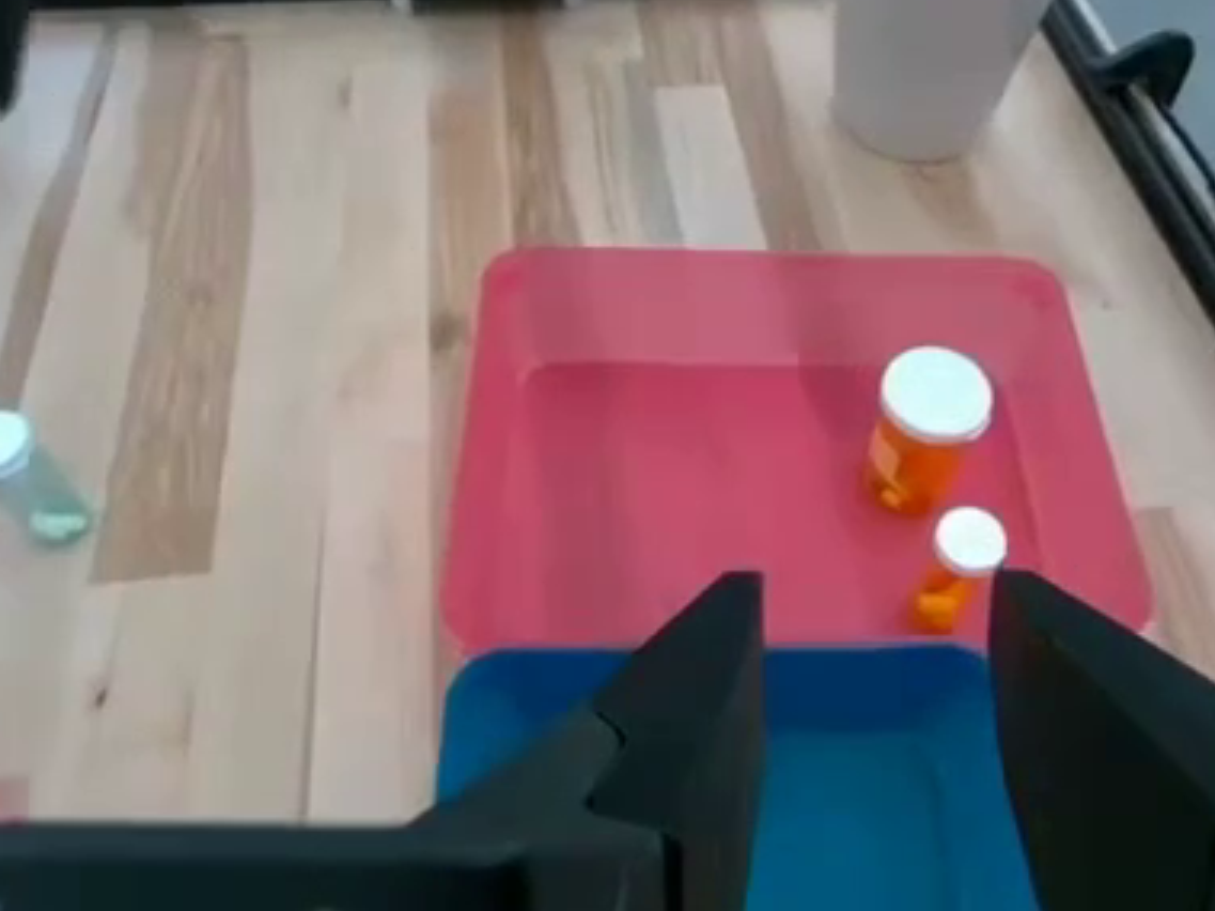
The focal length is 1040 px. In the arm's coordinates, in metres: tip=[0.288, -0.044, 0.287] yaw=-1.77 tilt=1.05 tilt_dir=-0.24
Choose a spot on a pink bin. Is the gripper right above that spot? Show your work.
Pink bin: pixel (678, 367)
Going straight down, the gripper lands: below the picture
Offset right in the picture ≈ -0.033 m
Offset up in the picture ≈ 0.305 m
Picture right, in the arm's axes = (cos(yaw), sin(yaw)) = (cos(-1.77), sin(-1.77)) = (-0.198, -0.980)
Picture up, in the arm's axes = (-sin(yaw), cos(yaw)) = (0.980, -0.198)
Move = offset right × picture right + offset up × picture up = -0.033 × (-0.198, -0.980) + 0.305 × (0.980, -0.198) = (0.305, -0.028) m
New position = tip + move = (0.288, -0.044) + (0.305, -0.028) = (0.593, -0.072) m
Length of the move = √(0.305² + (-0.028)²) = 0.306 m
Lined up (within 0.02 m)? 0.306 ≥ 0.02, so no
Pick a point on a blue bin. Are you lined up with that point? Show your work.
Blue bin: pixel (892, 909)
Going straight down, the gripper lands: below the picture
Offset right in the picture ≈ 0.057 m
Offset up in the picture ≈ 0.049 m
Picture right, in the arm's axes = (cos(yaw), sin(yaw)) = (cos(-1.77), sin(-1.77)) = (-0.198, -0.980)
Picture up, in the arm's axes = (-sin(yaw), cos(yaw)) = (0.980, -0.198)
Move = offset right × picture right + offset up × picture up = 0.057 × (-0.198, -0.980) + 0.049 × (0.980, -0.198) = (0.037, -0.066) m
New position = tip + move = (0.288, -0.044) + (0.037, -0.066) = (0.325, -0.110) m
Length of the move = √(0.037² + (-0.066)²) = 0.076 m
Lined up (within 0.02 m)? 0.076 ≥ 0.02, so no
